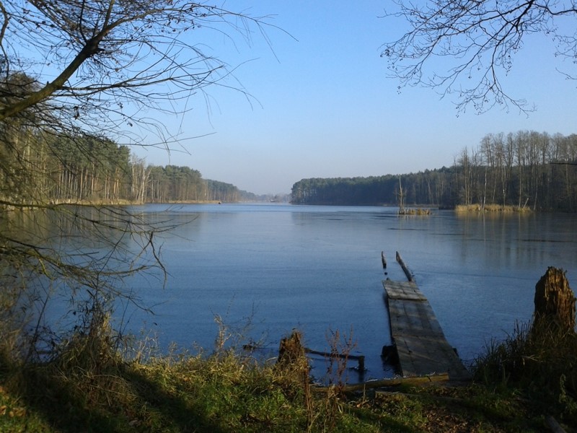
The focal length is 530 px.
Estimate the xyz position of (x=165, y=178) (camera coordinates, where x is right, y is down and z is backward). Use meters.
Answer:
(-1.44, -0.44, -6.19)

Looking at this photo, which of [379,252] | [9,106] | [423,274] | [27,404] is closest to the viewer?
[9,106]

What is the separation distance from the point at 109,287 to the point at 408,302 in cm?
1067

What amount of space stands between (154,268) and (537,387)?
557 inches

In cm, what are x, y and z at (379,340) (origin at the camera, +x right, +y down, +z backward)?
(178, 245, -1043)

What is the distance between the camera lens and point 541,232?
113ft

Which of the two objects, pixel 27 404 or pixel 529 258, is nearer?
pixel 27 404

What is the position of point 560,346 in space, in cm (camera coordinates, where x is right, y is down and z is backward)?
(290, 138, -564)

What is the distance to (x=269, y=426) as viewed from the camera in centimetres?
423

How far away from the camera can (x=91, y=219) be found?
12.1ft

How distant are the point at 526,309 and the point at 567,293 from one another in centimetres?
714

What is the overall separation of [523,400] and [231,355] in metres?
2.91

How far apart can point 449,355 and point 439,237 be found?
26.2 metres

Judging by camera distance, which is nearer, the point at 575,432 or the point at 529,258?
the point at 575,432

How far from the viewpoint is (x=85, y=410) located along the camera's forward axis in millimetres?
4074

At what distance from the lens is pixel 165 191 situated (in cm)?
565

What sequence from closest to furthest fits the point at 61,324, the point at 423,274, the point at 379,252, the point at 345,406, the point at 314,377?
the point at 345,406
the point at 314,377
the point at 61,324
the point at 423,274
the point at 379,252

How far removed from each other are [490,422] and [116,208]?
364cm

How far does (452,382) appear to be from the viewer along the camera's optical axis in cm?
617

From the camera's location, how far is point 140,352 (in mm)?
5488

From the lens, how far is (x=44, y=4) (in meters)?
3.35

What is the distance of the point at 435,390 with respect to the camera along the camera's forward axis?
560cm

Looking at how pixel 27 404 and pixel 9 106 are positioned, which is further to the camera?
pixel 27 404
